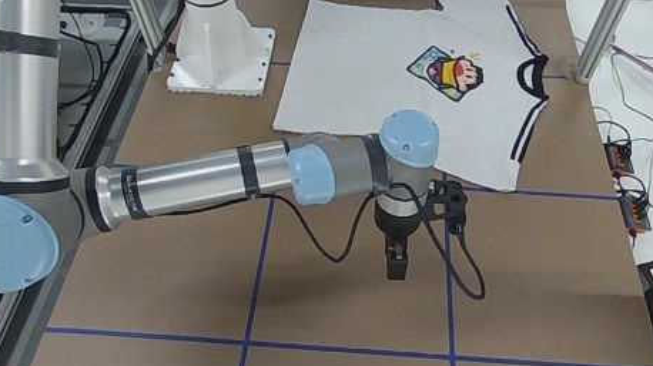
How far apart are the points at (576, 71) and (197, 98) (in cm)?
102.4
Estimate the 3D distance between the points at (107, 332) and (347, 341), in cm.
47.1
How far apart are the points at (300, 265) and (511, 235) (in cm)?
46.9
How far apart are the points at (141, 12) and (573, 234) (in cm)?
117.3
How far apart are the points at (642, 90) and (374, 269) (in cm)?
105.7
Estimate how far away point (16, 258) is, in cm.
56.7
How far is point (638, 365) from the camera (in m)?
0.996
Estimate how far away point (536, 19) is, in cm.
161.3
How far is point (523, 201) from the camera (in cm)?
121.9
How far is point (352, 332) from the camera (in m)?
1.032
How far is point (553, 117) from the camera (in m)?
1.370
